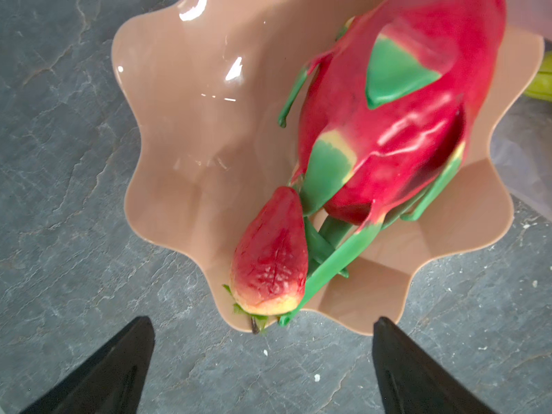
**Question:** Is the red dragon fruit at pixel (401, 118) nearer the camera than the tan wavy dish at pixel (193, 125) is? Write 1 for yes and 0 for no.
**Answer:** 1

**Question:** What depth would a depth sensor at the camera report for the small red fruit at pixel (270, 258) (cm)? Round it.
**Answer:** ~13 centimeters

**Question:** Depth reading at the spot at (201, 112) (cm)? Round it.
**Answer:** ~17 centimeters

